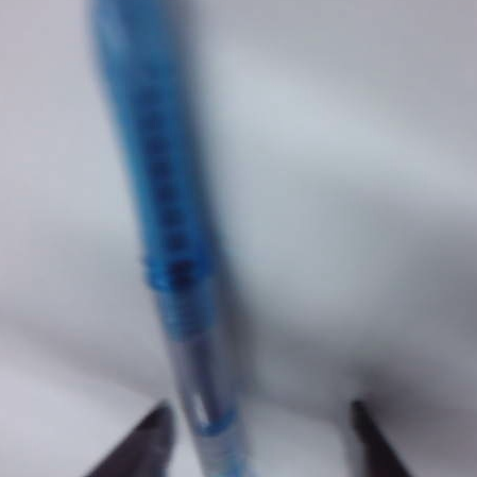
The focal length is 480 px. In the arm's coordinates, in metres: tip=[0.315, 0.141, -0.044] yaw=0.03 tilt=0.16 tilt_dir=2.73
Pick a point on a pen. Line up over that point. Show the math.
Pen: pixel (160, 211)
Spot straight below the gripper: (274, 375)
Offset right in the image ≈ -0.016 m
Offset up in the image ≈ 0.042 m
Image right, in the arm's axes = (cos(yaw), sin(yaw)) = (cos(0.03), sin(0.03)) = (1.000, 0.030)
Image up, in the arm's axes = (-sin(yaw), cos(yaw)) = (-0.030, 1.000)
Move = offset right × image right + offset up × image up = -0.016 × (1.000, 0.030) + 0.042 × (-0.030, 1.000) = (-0.017, 0.042) m
Target = tip + move = (0.315, 0.141) + (-0.017, 0.042) = (0.298, 0.183) m
Distance to move = √((-0.017)² + 0.042²) = 0.045 m
Lined up already (within 0.02 m)? 0.045 ≥ 0.02, so no
